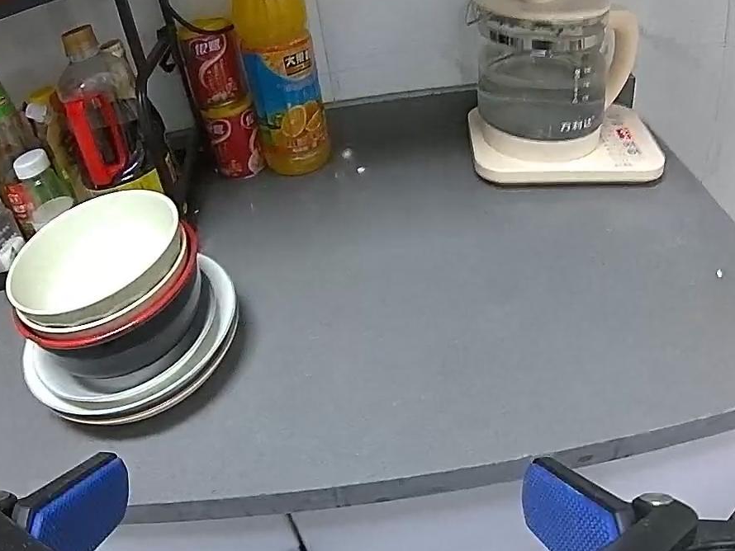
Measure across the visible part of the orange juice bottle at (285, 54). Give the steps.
True size ≈ 7.7 cm
Edges: (244, 62), (312, 49)
Apparent size = √((312 − 244)² + (62 − 49)²) = 69 px
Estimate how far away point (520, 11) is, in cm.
54.5
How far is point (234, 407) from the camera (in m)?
0.51
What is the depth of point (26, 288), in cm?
47.7
